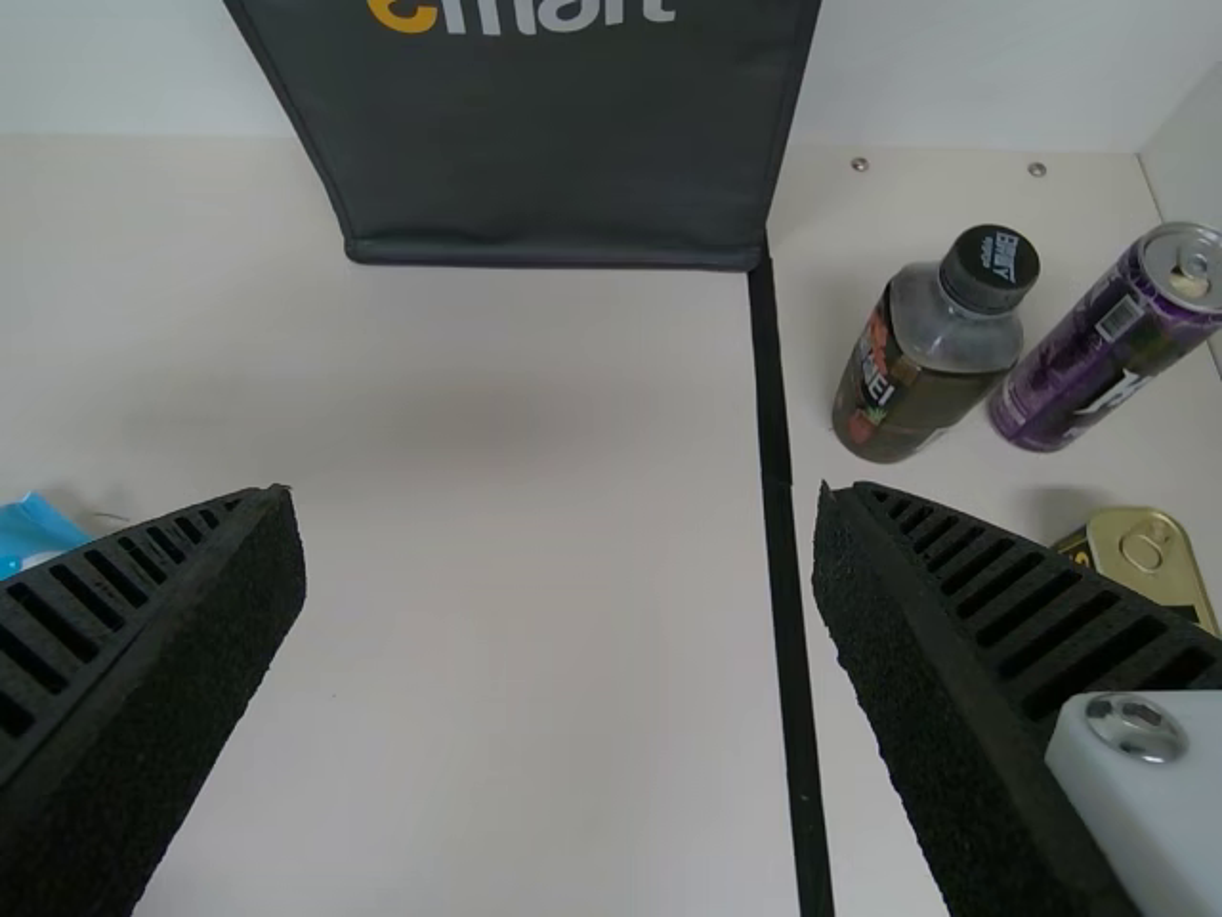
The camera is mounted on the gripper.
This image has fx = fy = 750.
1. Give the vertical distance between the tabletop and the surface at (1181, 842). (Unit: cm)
37.7 cm
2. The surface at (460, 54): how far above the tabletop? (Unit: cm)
16.7 cm
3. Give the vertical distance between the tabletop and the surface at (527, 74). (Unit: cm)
15.5 cm
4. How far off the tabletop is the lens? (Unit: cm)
43.6 cm
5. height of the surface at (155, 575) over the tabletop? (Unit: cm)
34.9 cm
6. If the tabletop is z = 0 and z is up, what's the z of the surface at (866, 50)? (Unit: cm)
8.2 cm
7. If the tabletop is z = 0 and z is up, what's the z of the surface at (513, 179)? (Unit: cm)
7.8 cm
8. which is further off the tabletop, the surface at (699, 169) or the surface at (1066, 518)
the surface at (699, 169)
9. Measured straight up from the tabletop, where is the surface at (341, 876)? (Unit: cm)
0.0 cm
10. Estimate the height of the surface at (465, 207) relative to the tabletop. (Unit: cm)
5.2 cm
